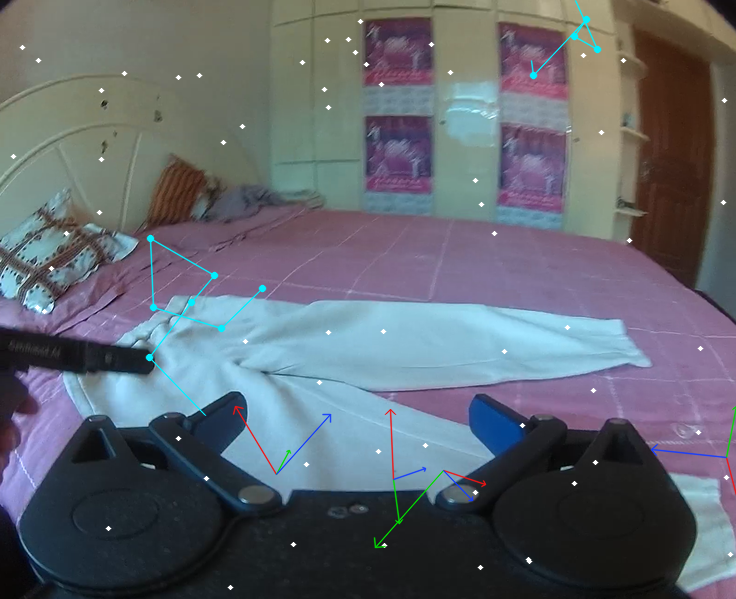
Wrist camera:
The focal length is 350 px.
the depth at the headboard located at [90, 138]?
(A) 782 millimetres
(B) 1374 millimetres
(A) 782 millimetres

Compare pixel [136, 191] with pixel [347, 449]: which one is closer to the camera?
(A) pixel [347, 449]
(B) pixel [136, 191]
(A) pixel [347, 449]

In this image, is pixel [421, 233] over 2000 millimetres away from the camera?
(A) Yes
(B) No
(B) No

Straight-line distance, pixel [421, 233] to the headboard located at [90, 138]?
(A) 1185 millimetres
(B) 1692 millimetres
(A) 1185 millimetres

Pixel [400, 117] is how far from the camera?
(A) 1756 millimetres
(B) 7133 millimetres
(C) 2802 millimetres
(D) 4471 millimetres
(A) 1756 millimetres

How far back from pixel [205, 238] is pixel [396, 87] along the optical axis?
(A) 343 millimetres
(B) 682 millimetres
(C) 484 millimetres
(B) 682 millimetres

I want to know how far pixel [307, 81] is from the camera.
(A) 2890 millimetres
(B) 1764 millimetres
(B) 1764 millimetres

